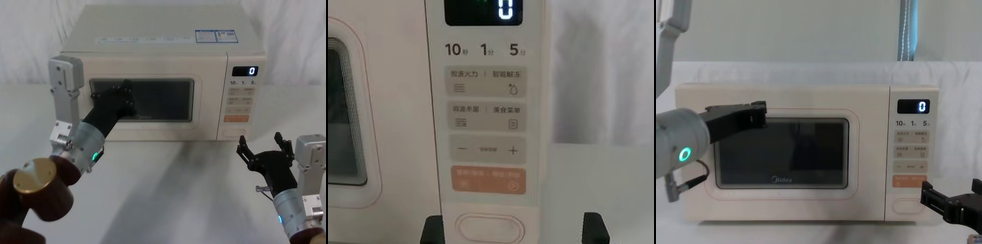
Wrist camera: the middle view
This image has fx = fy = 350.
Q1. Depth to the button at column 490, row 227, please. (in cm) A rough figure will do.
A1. 29cm

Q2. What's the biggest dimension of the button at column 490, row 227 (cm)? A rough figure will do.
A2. 6cm

